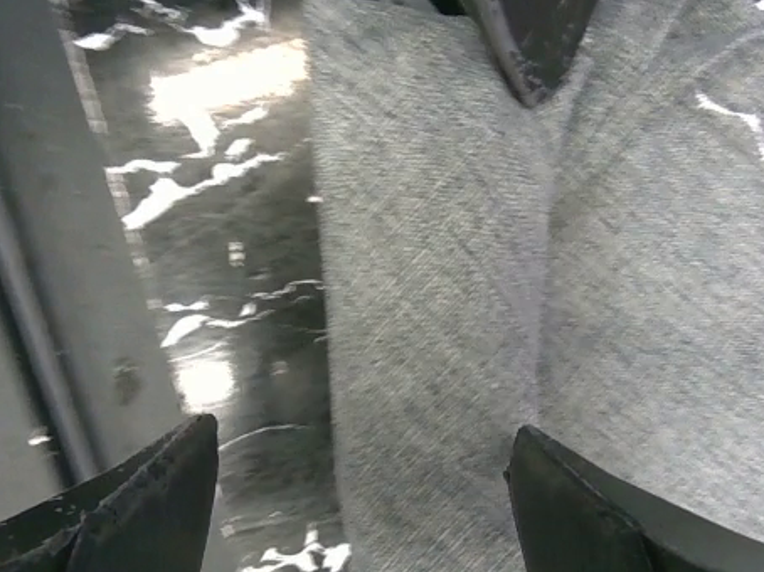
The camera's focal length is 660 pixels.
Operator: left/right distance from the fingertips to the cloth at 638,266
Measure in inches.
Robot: right by 3.2
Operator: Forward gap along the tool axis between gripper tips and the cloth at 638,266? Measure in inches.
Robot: 2.3
